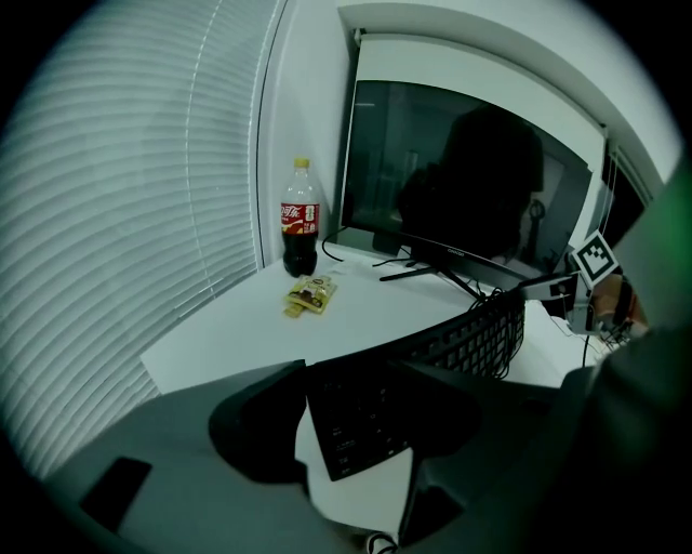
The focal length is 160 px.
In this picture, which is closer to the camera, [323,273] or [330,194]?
[323,273]

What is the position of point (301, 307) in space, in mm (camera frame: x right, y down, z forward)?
(-80, 52, 286)

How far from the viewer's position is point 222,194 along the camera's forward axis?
0.279 m

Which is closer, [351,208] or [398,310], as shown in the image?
[398,310]

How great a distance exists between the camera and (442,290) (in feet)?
1.320

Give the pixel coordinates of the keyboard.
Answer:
(465, 342)

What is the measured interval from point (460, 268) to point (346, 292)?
40.9 cm

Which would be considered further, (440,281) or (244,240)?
(440,281)

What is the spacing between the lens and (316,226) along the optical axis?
1.096 feet

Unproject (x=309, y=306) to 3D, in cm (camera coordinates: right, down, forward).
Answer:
(-6.4, 5.0, 28.7)

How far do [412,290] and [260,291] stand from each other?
351 millimetres

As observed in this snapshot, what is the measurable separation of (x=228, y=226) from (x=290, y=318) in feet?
0.865

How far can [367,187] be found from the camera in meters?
0.365

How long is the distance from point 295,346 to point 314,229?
229 mm

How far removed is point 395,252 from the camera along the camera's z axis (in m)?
0.524

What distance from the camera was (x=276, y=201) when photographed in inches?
15.65

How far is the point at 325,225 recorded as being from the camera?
28.86 inches

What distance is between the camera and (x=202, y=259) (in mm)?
280
